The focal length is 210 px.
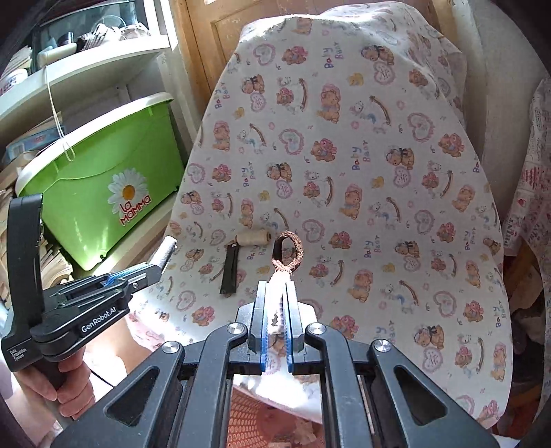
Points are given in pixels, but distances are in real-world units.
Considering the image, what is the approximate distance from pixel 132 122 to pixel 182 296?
0.391 metres

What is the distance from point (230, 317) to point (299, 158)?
222mm

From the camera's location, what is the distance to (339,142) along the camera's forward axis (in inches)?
9.33

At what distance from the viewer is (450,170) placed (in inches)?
7.47

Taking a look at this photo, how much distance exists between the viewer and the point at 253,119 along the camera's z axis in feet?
0.869

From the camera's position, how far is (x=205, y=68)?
52.1 cm

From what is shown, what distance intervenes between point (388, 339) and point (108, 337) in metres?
0.521

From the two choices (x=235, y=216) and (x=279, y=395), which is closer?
(x=279, y=395)

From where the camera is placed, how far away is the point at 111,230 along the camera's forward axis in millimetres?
367

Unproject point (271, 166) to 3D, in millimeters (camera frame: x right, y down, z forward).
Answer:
(-6, -93, 292)

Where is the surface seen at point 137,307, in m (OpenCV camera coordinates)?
(-0.221, 0.120, 0.271)

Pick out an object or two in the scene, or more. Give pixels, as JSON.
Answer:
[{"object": "looped cord", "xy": [288, 250]}]

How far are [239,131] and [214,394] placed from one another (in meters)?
0.312

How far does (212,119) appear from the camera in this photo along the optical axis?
0.272m

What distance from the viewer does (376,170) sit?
23.9 centimetres

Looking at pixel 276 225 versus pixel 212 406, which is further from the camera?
pixel 276 225

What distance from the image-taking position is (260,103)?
0.248 m
